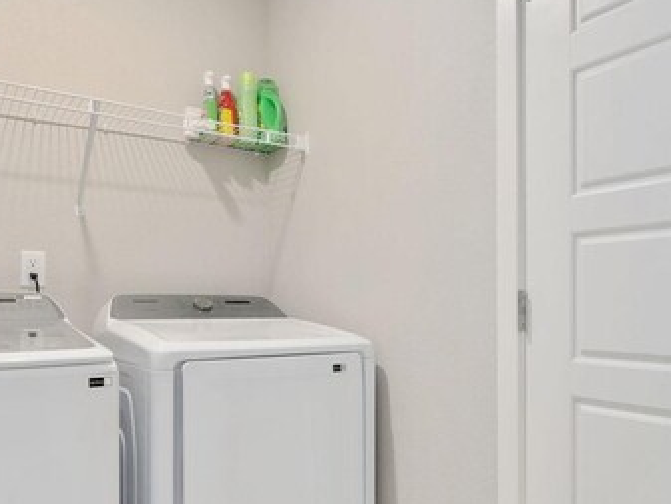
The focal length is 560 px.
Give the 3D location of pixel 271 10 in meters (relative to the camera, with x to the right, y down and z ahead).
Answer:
(-0.29, -1.04, 2.64)

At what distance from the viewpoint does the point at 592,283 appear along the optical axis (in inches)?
49.5

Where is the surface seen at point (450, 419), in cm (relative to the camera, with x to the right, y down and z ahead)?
(33, 49, 157)

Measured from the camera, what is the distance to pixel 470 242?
1.57m

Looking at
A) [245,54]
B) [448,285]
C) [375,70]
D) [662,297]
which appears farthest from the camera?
[245,54]

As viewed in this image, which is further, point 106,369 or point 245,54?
point 245,54

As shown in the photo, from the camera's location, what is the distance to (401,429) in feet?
5.70

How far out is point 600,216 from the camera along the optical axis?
126 cm

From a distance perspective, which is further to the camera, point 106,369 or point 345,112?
point 345,112

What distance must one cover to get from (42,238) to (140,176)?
44cm

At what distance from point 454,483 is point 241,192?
151 cm

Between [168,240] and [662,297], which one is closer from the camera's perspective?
[662,297]

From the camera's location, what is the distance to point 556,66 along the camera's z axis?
1.39 metres

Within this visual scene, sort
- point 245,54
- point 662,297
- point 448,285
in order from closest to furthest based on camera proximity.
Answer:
1. point 662,297
2. point 448,285
3. point 245,54

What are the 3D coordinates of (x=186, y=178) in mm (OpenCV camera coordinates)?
(-614, -287, 2343)

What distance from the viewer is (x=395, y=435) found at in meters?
1.76

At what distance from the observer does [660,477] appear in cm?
110

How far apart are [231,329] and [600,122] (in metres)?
1.22

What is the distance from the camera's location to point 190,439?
1.40 metres

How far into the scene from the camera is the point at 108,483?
4.15 feet

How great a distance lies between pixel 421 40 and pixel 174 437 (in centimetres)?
136

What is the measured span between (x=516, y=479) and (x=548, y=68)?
100 centimetres

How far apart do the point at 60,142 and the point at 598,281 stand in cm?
185
